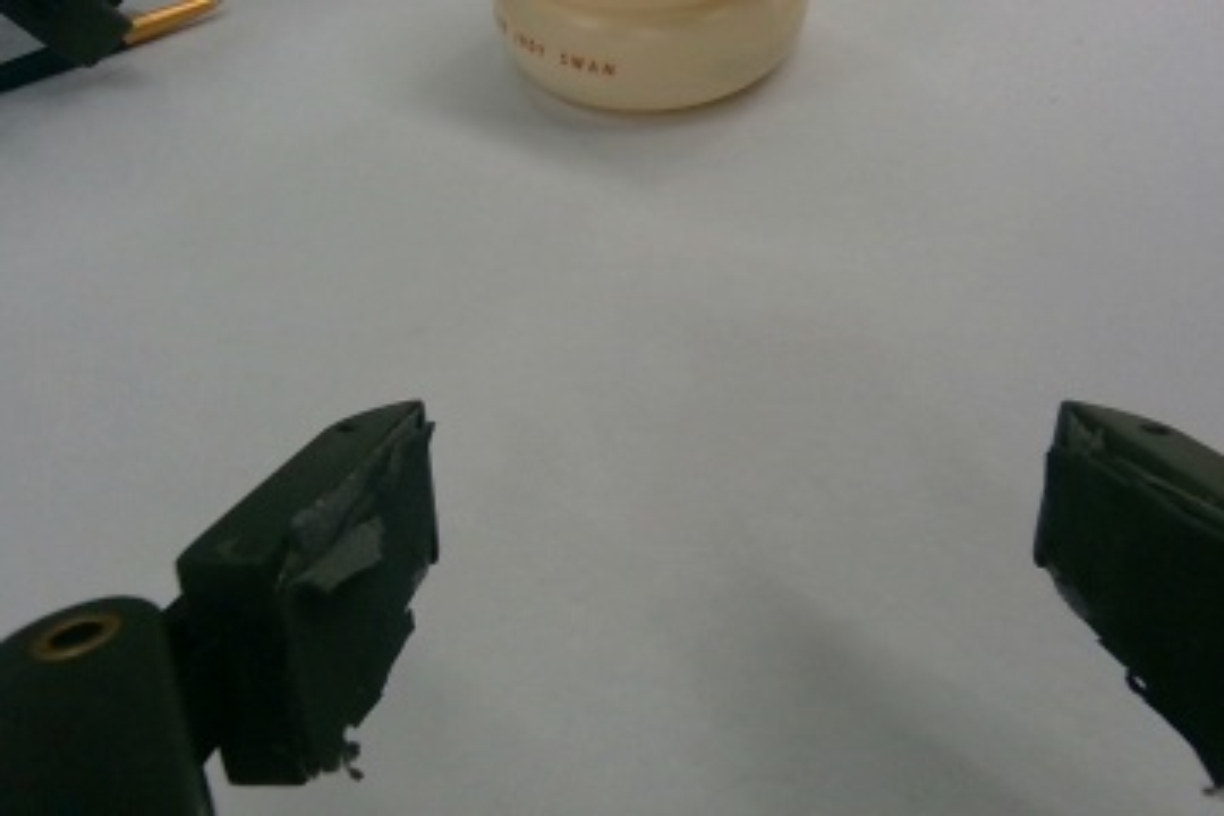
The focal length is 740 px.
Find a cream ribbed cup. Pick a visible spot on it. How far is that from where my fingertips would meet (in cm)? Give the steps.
Where the fingertips would meet: at (723, 450), depth: about 11.2 cm
Cream ribbed cup: at (627, 56), depth: about 21.2 cm
Ahead = object depth - fingertip depth = 21.2 - 11.2 = 10.0 cm
Right of the fingertips: about -2.0 cm
Down from the fingertips: about -10.7 cm
Distance = sqrt(ahead^2 + right^2 + down^2) = sqrt(10.0^2 + (-2.0)^2 + (-10.7)^2) = 14.8 cm
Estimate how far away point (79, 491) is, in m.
0.164
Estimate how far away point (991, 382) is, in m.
0.171
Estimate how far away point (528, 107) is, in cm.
24.3
